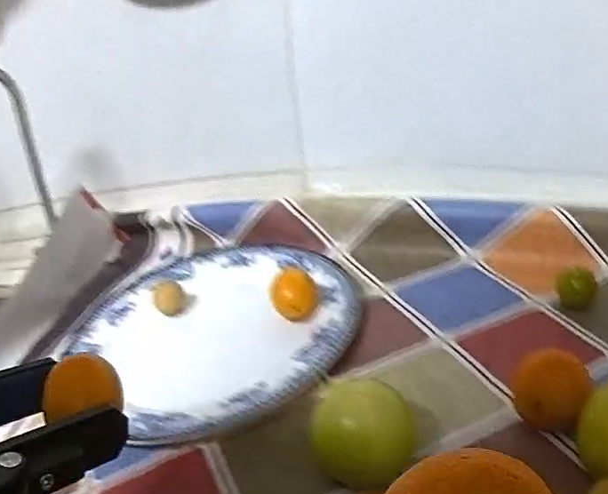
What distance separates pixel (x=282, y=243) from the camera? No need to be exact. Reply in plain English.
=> The estimated depth of pixel (x=282, y=243) from the camera is 47 cm.
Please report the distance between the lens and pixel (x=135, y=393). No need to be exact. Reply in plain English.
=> From where the picture was taken, pixel (x=135, y=393) is about 33 cm away.
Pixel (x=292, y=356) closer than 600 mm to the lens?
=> Yes
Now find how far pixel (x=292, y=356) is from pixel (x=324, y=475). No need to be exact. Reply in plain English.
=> The distance of pixel (x=324, y=475) from pixel (x=292, y=356) is about 9 cm.
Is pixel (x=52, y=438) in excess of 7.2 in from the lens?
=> No
